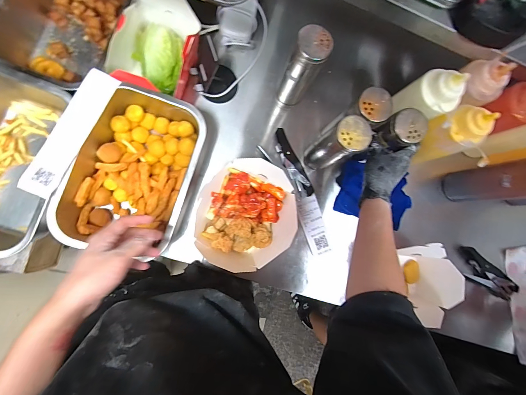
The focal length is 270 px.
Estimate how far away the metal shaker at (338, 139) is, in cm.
54.9
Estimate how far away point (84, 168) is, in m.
0.494
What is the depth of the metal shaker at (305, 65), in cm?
55.4
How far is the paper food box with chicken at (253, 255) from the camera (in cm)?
54.8
